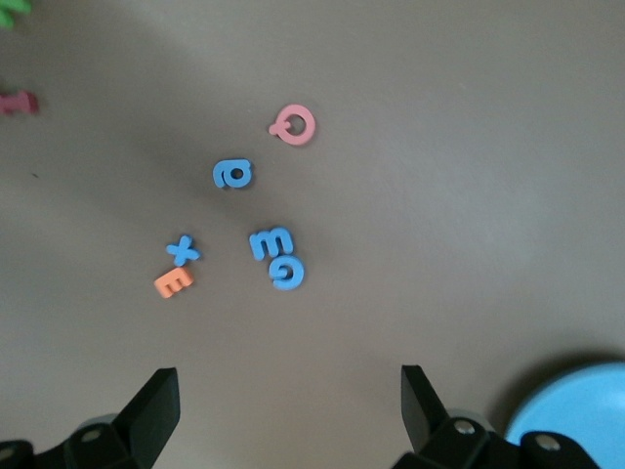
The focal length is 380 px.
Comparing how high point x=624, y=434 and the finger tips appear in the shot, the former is lower.
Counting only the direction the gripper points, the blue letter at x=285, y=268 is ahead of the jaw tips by 188 millimeters.
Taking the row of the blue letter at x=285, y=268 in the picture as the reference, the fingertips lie below it.
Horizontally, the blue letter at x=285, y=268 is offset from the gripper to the left.
